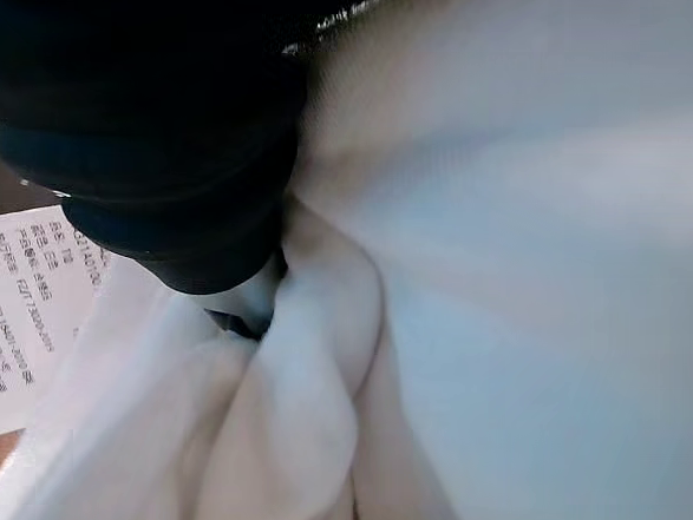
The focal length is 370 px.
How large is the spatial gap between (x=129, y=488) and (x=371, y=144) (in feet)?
0.282

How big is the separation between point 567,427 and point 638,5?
6.3cm

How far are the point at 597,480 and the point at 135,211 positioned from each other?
8.9 centimetres

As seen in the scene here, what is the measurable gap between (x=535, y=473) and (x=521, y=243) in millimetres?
42

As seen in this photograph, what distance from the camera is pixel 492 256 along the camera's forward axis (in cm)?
6.4

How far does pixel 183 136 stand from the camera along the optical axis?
0.052 m

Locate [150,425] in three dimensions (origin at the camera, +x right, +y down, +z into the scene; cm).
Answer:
(-4.1, 3.5, 7.5)

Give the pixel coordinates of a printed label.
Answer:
[18, 308]

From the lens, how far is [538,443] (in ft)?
0.223

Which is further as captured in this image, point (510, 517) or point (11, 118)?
point (510, 517)

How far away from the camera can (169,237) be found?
60 millimetres

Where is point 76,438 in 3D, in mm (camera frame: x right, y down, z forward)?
(-60, 39, 77)

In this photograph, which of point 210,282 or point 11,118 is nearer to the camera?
point 11,118

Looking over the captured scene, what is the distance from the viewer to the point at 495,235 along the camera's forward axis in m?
0.064

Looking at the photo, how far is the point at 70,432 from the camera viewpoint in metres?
0.079

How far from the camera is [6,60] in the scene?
4.2 centimetres

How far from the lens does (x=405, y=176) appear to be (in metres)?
0.069
